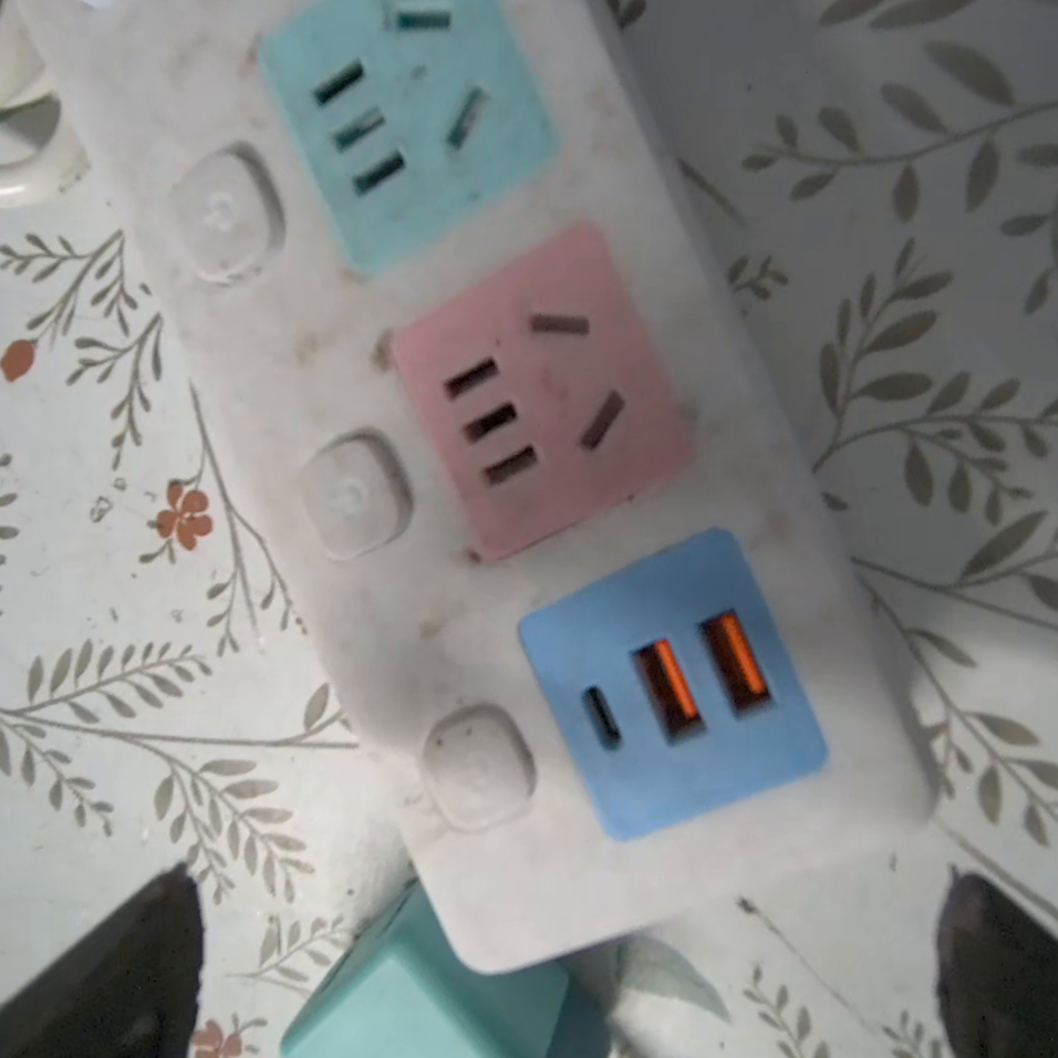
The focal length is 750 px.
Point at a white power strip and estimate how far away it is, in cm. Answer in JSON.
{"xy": [261, 361], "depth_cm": 10.7}
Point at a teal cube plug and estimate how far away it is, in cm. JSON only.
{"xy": [423, 1039], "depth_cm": 12.5}
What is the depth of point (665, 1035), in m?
0.144
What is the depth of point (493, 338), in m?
0.099
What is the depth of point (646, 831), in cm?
10.3
